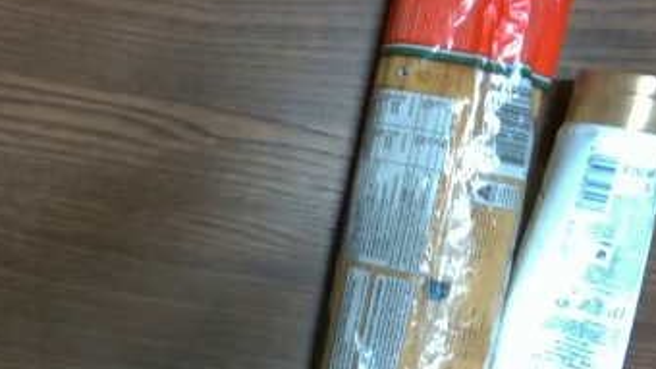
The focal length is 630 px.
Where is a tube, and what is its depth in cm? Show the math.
Location: (574, 296)
Edge pixels: (515, 265), (637, 293)
Size in the image = sqrt((637 - 515)**2 + (293 - 265)**2) = 125 px
Physical size ~ 5.7 cm
Depth = focal length * physical size / size in the image = 630 * 5.7 / 125 = 28.7 cm
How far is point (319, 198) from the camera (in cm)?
31.9
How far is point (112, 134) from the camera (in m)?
0.311
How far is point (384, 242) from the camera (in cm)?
29.0
